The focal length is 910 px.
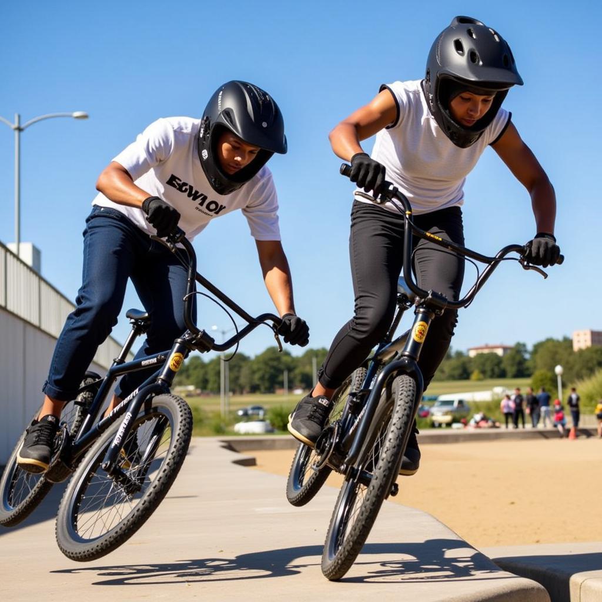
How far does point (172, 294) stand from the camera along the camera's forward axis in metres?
4.75

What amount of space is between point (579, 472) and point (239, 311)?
43.6 ft

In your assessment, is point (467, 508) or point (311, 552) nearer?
point (311, 552)

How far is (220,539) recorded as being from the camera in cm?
542

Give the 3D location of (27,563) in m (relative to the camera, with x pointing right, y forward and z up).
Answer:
(-1.38, 4.61, -1.32)

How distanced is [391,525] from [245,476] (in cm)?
613

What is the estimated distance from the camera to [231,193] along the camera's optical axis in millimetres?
4734

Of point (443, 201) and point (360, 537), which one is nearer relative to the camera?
point (360, 537)

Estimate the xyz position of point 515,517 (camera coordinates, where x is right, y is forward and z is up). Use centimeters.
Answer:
(231, 985, -233)

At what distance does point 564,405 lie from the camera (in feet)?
167

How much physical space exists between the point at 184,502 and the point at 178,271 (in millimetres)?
4062

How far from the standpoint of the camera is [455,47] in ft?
13.5

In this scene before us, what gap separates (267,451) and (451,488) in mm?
13968

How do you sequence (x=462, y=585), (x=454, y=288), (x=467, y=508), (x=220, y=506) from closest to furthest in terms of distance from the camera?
1. (x=462, y=585)
2. (x=454, y=288)
3. (x=220, y=506)
4. (x=467, y=508)

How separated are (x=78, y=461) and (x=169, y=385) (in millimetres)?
743

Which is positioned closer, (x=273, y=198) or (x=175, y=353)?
(x=175, y=353)

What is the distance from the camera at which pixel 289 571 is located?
4.21 m

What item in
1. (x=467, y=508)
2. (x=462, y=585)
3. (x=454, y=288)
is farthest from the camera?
(x=467, y=508)

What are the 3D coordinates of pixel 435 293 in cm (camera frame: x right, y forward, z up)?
(61, 412, 4)

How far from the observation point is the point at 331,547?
4016mm

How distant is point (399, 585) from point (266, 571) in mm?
757

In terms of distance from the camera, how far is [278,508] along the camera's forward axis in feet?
23.7

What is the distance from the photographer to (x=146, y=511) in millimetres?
3758
